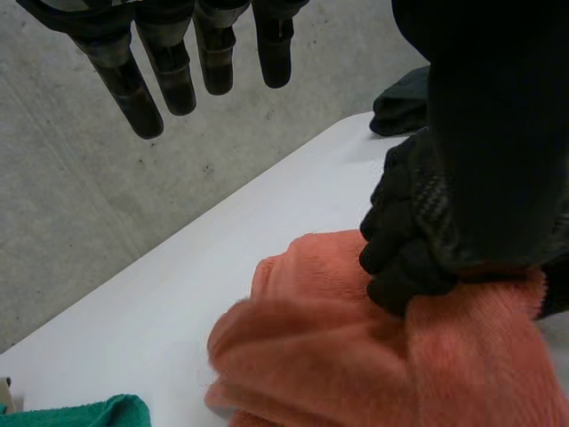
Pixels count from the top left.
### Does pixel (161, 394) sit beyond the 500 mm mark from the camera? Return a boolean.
false

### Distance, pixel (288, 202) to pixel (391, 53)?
They're about 79.3 cm apart.

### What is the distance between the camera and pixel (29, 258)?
Roughly 55.7 cm.

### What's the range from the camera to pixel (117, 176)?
That's 63.1 cm.

